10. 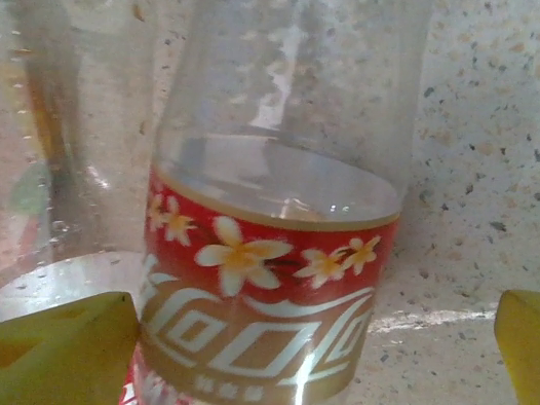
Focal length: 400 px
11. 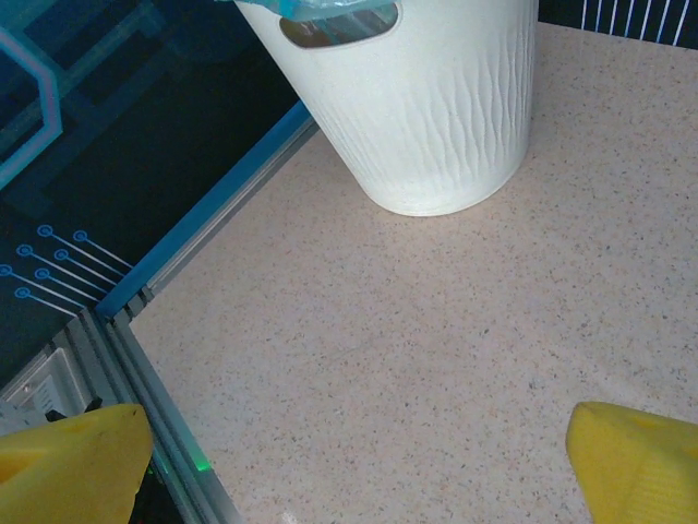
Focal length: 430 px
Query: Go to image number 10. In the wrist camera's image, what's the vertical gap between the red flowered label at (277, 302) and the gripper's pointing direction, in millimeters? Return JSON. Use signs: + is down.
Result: {"down_mm": -11}
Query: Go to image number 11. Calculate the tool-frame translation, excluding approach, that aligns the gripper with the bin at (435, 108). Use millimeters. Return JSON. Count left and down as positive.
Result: {"left_mm": -68, "down_mm": -33}
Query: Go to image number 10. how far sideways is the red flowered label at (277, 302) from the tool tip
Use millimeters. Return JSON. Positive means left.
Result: {"left_mm": 8}
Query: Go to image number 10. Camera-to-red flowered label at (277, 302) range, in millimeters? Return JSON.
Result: {"estimate_mm": 80}
